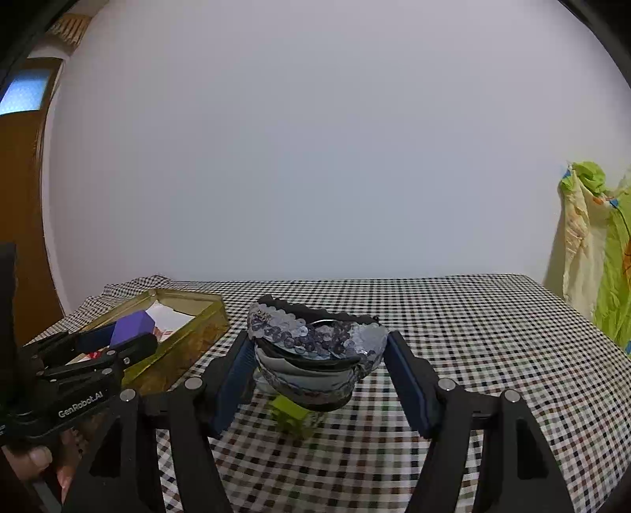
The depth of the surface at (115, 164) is 572 millimetres.
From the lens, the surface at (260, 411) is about 226 millimetres away.
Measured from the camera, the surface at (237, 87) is 448 millimetres away.
